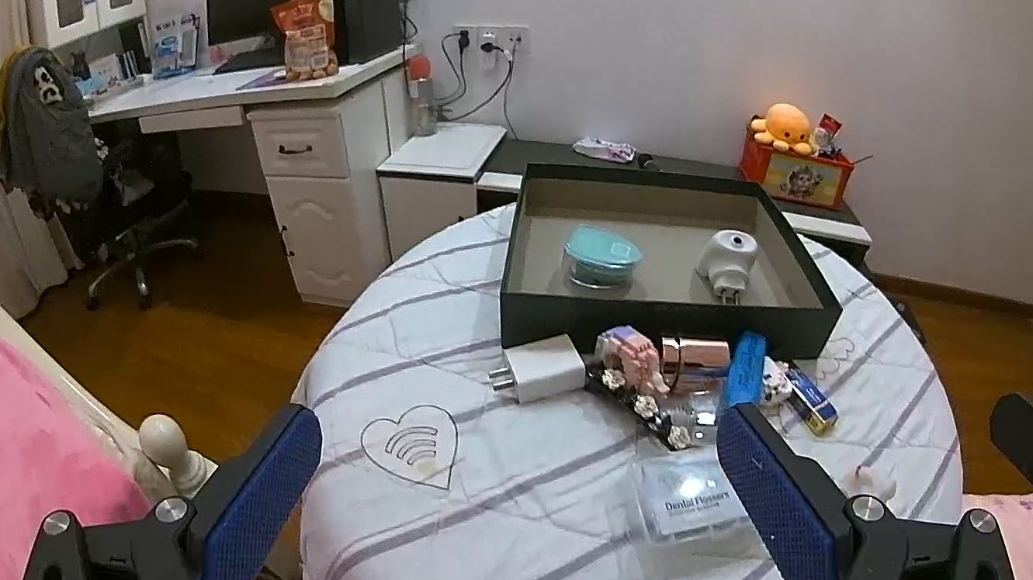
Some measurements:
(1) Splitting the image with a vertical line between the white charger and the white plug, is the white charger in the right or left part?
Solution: left
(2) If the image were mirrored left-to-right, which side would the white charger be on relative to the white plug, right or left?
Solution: right
